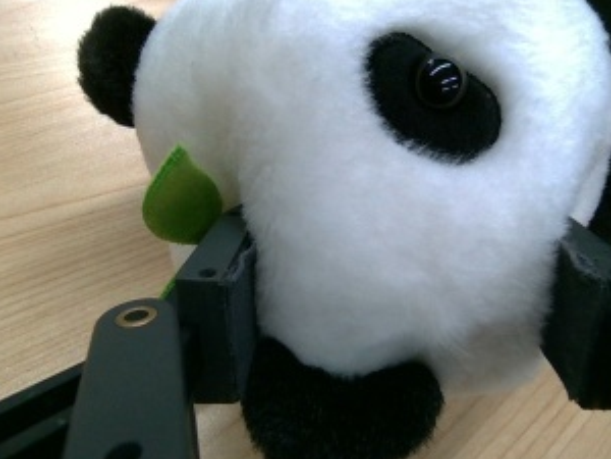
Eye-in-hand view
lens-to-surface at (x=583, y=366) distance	68 mm.
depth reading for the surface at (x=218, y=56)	95 mm.
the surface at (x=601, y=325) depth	65 mm.
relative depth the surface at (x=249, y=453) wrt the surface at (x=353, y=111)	42 mm.
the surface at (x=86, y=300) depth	144 mm.
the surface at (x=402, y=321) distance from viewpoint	76 mm.
